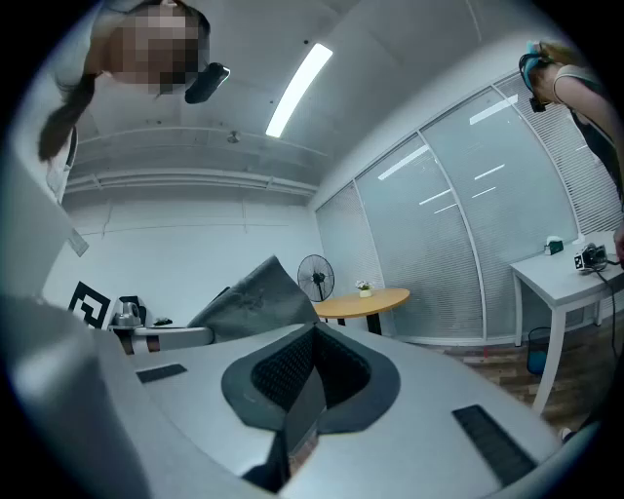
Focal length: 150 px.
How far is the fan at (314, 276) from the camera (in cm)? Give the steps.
Real span ~ 71.6 cm
Edge pixels: (301, 263), (331, 292)
Span in pixels = sqrt((331 - 301)**2 + (292 - 263)**2) = 42 px
Depth = focal length * real span / span in pixels = 150 * 71.6 / 42 = 255.7 cm
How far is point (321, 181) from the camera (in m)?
2.73
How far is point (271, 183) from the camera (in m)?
2.31
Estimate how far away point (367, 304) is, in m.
1.16
